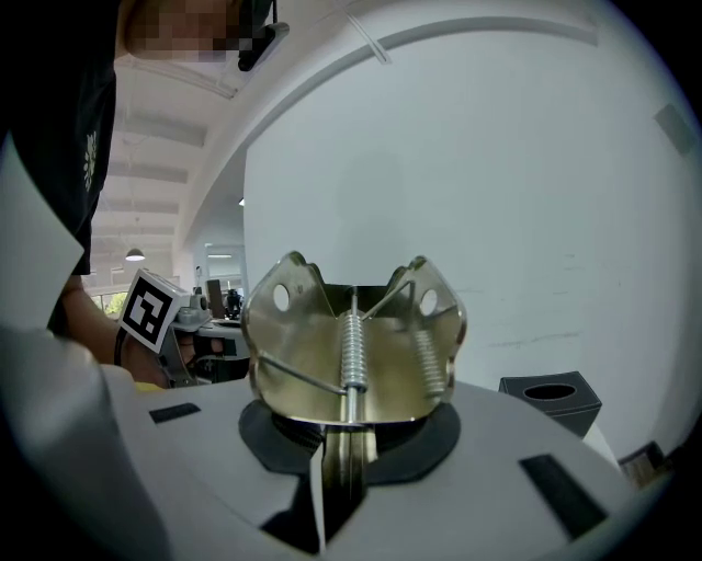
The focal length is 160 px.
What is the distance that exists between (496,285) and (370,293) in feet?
1.298

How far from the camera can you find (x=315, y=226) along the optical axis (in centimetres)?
61.1

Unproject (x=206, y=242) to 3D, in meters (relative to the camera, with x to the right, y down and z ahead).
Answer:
(-3.975, -1.012, 3.585)

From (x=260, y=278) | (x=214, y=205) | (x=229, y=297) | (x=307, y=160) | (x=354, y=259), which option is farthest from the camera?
(x=229, y=297)

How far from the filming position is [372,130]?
456mm

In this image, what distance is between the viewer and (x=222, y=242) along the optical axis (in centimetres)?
376.3

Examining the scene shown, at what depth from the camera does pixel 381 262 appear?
0.489 meters

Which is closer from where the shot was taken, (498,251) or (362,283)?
(498,251)

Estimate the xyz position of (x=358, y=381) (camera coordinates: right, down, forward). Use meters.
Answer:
(0.003, 0.052, 0.077)

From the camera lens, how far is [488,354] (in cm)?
34.0

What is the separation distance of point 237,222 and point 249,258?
3.892 metres

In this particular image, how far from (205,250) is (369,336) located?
5.363 metres

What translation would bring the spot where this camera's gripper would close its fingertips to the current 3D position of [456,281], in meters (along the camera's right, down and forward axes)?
(0.273, -0.050, 0.275)

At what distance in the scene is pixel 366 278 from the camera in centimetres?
51.7

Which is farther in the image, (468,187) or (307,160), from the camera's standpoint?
(307,160)

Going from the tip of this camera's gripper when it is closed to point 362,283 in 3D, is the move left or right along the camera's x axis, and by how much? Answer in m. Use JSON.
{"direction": "right", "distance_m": 0.038}

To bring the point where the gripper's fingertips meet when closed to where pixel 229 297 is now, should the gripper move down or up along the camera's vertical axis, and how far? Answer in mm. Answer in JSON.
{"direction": "down", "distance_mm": 582}

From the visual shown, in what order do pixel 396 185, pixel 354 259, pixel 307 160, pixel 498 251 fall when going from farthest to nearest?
pixel 307 160 > pixel 354 259 > pixel 396 185 > pixel 498 251

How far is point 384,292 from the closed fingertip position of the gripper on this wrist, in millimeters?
56

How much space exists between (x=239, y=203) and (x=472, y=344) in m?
4.201

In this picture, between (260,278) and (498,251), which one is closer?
(498,251)

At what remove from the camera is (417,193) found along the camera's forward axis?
41.4 centimetres

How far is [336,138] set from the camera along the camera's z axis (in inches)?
20.89

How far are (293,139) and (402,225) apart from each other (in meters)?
0.727

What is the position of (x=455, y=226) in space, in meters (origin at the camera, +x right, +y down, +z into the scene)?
(0.263, -0.137, 0.372)

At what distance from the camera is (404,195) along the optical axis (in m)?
0.434

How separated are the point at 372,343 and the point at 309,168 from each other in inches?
29.26
